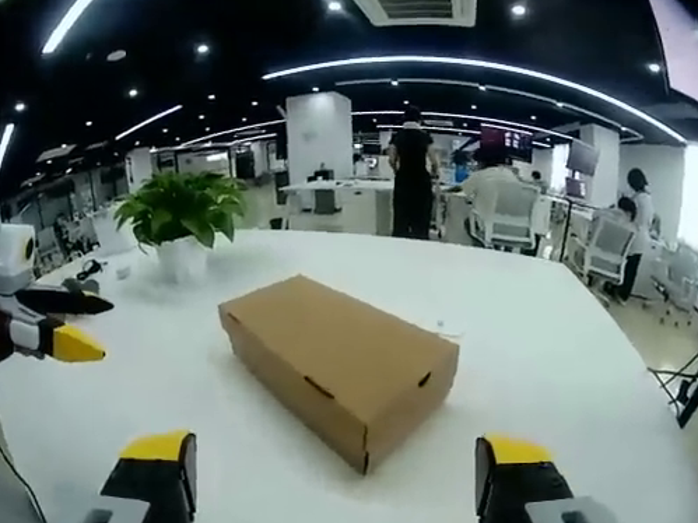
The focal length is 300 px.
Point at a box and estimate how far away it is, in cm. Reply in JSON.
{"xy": [358, 374], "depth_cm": 26.7}
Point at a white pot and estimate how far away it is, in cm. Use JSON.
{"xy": [182, 258], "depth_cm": 70.2}
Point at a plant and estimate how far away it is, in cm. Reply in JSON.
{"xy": [175, 206], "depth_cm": 62.3}
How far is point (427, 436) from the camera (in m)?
0.299
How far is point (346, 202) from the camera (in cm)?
308.2
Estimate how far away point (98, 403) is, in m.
0.333
